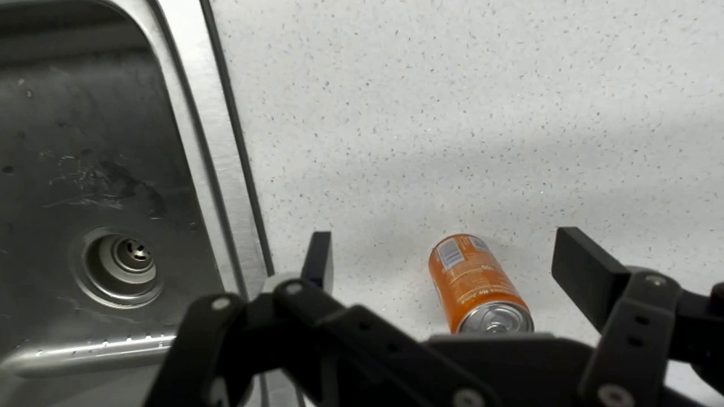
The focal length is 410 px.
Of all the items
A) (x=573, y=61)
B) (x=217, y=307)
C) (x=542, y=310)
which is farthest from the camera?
(x=542, y=310)

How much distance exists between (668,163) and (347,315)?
0.376m

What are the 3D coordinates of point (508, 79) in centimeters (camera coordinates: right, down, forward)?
(11.3, -9.8, 32.7)

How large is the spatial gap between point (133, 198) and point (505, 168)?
39.8 centimetres

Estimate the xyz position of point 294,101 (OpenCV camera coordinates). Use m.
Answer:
(-0.056, -0.081, 0.328)

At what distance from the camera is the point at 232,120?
0.324 metres

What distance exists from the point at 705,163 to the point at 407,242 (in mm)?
264

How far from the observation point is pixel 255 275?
0.366 meters

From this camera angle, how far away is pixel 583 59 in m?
0.324

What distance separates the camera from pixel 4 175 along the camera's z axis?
1.488ft

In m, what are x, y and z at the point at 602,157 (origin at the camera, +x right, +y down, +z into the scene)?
(0.202, -0.040, 0.353)

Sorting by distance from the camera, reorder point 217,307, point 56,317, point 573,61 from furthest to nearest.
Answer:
point 56,317 > point 573,61 > point 217,307

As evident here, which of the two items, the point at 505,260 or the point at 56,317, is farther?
the point at 56,317

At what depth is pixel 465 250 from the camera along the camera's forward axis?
344 mm

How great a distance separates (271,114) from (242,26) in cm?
6.6

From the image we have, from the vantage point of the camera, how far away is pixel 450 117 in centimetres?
33.7

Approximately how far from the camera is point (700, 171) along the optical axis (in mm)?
360

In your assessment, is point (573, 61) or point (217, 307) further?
point (573, 61)

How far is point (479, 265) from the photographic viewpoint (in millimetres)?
321

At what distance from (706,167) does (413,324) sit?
293 mm

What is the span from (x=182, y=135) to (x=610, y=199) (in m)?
0.365

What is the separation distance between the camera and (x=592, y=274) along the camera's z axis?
0.134 metres

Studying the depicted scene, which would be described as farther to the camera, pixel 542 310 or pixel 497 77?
pixel 542 310
